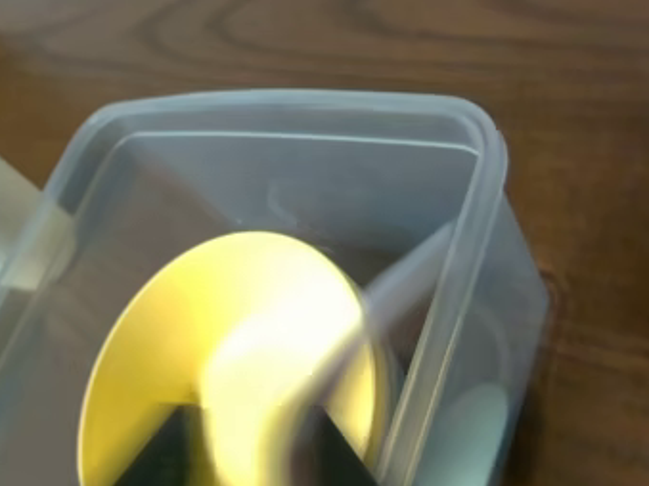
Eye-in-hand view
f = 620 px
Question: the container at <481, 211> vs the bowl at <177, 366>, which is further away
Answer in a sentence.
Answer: Of the container at <481, 211> and the bowl at <177, 366>, the one sitting further away is the bowl.

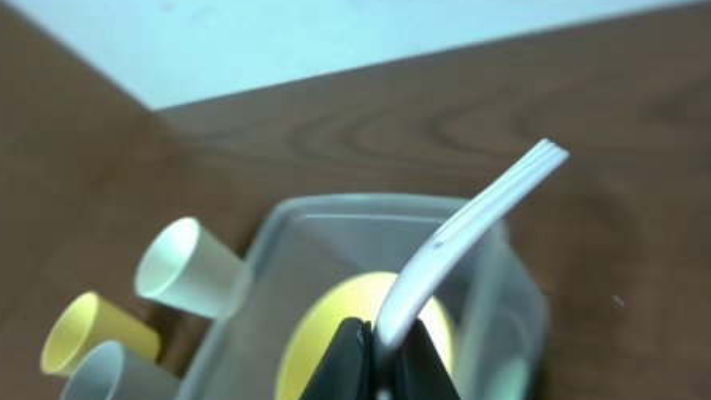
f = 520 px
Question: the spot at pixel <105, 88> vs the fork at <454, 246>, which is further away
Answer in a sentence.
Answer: Of the spot at pixel <105, 88> and the fork at <454, 246>, the one sitting further away is the spot at pixel <105, 88>.

